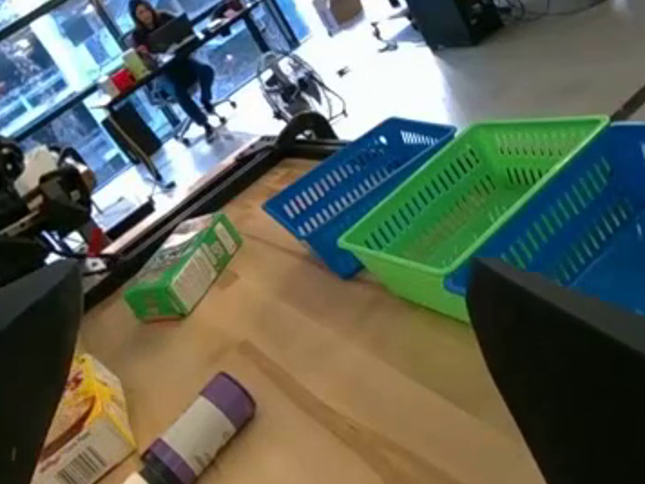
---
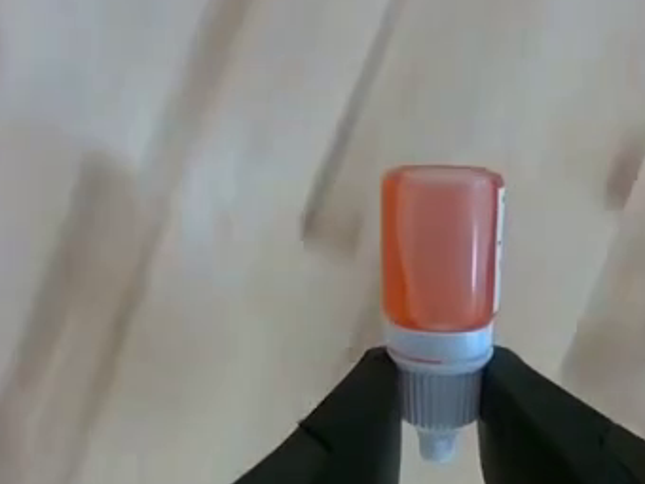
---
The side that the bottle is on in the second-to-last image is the left.
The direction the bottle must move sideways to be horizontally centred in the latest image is left.
